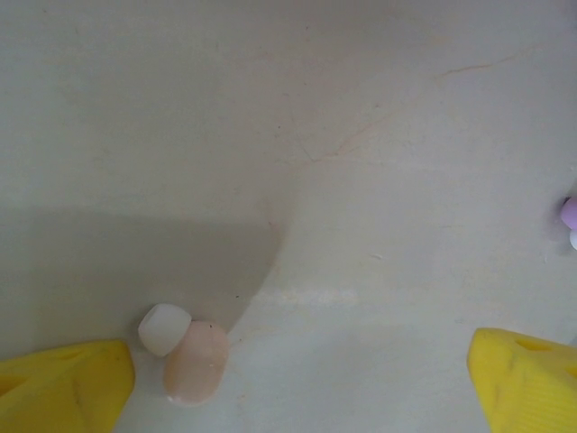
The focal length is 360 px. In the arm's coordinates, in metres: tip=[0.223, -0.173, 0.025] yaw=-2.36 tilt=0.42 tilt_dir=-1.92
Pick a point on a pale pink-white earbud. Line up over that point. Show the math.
Pale pink-white earbud: pixel (185, 352)
Going straight down, the gripper lands at: (279, 325)
Error right in the image ≈ -0.028 m
Error up in the image ≈ 0.002 m
Image right, in the arm's axes = (cos(yaw), sin(yaw)) = (cos(-2.36), sin(-2.36)) = (-0.710, -0.704)
Image up, in the arm's axes = (-sin(yaw), cos(yaw)) = (0.704, -0.710)
Move = error right × image right + error up × image up = -0.028 × (-0.710, -0.704) + 0.002 × (0.704, -0.710) = (0.021, 0.018) m
Target = tip + move = (0.223, -0.173) + (0.021, 0.018) = (0.244, -0.155) m
Length of the move = √(0.021² + 0.018²) = 0.028 m
Lined up already (within 0.02 m)? 0.028 ≥ 0.02, so no
